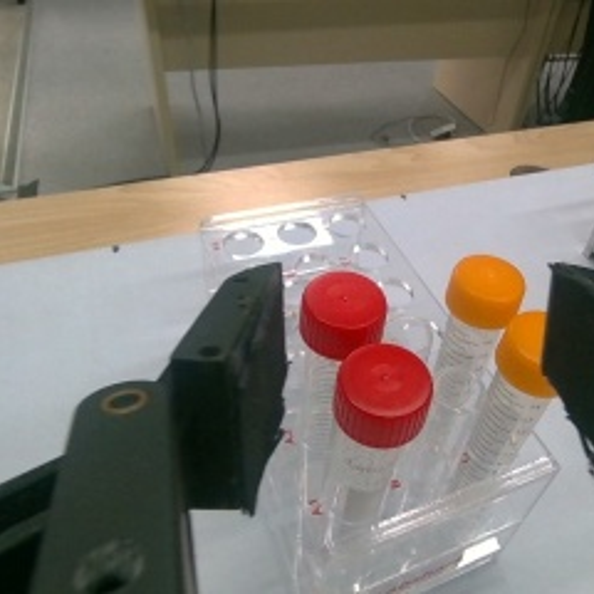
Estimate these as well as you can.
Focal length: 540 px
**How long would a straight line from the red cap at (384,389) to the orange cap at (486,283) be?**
approximately 5.2 centimeters

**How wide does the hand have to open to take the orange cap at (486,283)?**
approximately 1.9 centimeters

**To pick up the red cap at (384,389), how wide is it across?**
approximately 1.9 centimeters

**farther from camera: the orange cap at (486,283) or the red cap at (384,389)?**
the orange cap

